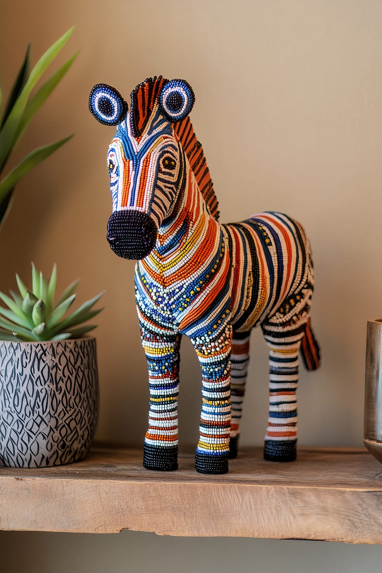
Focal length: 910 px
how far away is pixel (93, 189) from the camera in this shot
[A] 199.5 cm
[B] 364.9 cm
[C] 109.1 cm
[C] 109.1 cm

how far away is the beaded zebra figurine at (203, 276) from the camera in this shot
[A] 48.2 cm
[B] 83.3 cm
[B] 83.3 cm

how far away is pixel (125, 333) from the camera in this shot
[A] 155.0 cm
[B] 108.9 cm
[B] 108.9 cm

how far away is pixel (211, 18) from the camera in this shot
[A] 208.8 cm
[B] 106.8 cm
[B] 106.8 cm

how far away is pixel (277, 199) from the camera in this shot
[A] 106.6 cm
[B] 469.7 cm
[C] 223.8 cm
[A] 106.6 cm

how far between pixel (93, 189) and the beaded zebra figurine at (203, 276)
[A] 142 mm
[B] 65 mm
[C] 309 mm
[C] 309 mm

